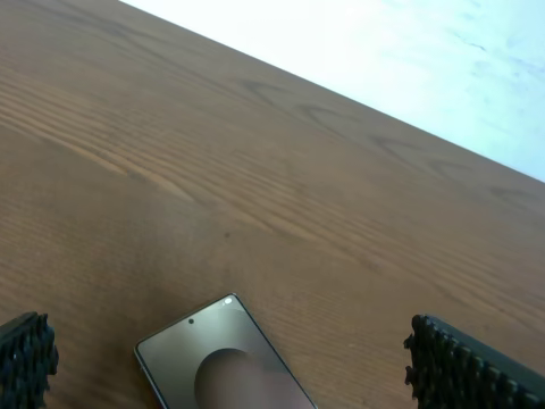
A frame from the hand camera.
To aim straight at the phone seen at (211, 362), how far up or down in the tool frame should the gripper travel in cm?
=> Down: 11.2cm.
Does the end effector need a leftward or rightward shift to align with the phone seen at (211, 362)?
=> Left.
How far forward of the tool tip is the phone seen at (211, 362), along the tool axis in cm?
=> ~8.8cm.
